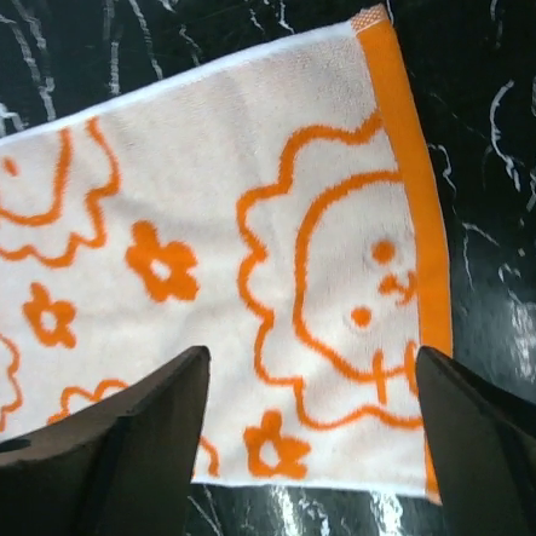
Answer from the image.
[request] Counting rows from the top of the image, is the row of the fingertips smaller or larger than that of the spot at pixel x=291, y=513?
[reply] Smaller
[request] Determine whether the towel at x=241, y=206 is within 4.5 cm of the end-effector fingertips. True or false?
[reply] False
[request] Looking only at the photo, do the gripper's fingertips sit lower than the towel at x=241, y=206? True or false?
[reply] True
